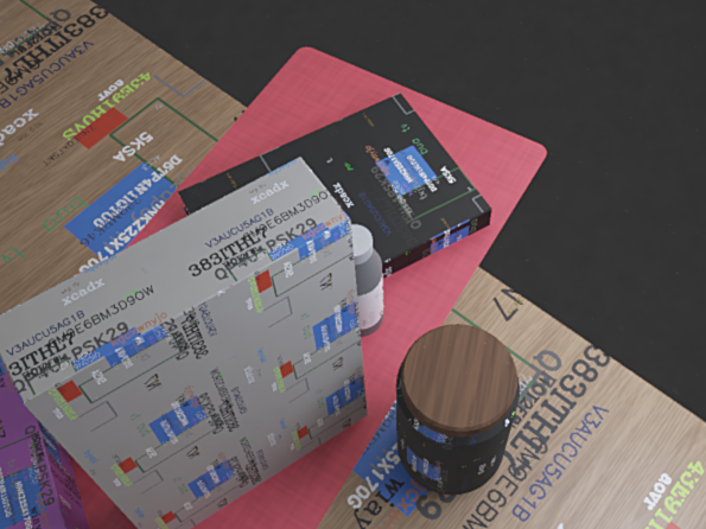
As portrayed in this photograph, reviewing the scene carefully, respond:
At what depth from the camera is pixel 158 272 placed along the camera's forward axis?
499mm

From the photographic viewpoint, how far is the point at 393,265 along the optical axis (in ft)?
2.704

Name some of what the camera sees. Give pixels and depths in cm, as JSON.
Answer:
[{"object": "jar", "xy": [455, 408], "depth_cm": 61.7}, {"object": "box", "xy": [199, 352], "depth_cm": 52.6}]

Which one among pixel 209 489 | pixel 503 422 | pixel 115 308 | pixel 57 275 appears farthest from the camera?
pixel 57 275

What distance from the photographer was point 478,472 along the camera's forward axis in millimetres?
684

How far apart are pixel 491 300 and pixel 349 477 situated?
0.208 m

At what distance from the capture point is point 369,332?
0.801 m

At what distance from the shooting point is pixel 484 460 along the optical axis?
2.181ft

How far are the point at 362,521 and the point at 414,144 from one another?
36.7 cm

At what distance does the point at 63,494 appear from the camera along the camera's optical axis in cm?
68.5

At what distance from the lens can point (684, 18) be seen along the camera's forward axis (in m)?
2.206

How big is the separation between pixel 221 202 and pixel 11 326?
0.132m

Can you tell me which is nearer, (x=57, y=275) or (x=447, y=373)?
(x=447, y=373)

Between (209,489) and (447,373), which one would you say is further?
(209,489)

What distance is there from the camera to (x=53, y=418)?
0.489 metres

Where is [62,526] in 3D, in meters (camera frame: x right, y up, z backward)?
(-0.208, -0.187, -0.652)

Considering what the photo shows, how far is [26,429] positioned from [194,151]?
34.7 cm

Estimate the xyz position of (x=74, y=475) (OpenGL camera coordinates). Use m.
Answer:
(-0.230, -0.174, -0.750)
